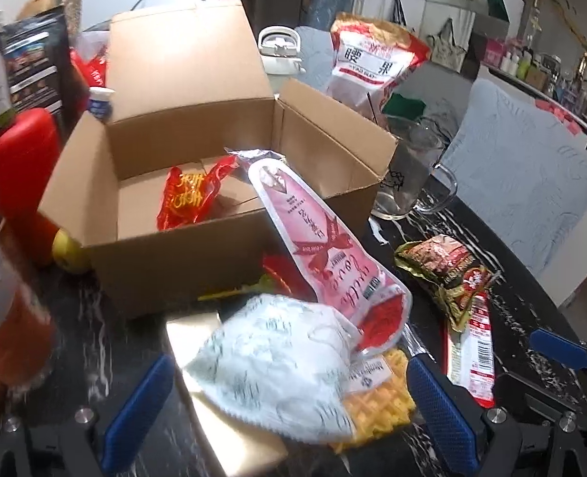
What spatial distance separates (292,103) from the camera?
1.156 ft

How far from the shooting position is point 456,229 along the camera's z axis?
358 mm

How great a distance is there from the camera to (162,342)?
200 mm

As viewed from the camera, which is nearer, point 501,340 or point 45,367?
point 45,367

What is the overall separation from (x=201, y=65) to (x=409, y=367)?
1.406ft

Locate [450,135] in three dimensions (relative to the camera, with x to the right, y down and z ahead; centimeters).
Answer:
(110.1, -75.2, 176.6)

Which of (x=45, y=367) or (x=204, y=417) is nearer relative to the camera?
(x=204, y=417)

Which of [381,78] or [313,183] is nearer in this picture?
[313,183]

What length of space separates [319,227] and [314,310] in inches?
2.27

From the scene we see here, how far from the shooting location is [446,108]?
6.061 ft

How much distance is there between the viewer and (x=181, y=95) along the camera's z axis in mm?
334

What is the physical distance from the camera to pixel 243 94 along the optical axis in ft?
1.202

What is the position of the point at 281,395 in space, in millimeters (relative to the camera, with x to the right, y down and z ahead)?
(-5, 66, 111)

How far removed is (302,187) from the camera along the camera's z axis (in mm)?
198

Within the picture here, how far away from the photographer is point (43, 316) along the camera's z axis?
163mm

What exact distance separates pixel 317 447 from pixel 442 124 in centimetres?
219.0

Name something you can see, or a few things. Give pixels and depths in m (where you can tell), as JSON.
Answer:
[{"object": "pink cone-shaped packet", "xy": [318, 243], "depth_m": 0.190}, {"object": "open cardboard box", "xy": [175, 252], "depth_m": 0.180}, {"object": "glass mug", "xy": [413, 171]}, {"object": "white wrapped bun", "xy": [284, 367], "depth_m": 0.117}, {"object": "red snack packet", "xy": [189, 195], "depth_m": 0.279}, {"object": "red container", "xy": [22, 171]}]

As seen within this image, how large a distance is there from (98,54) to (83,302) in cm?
47.8
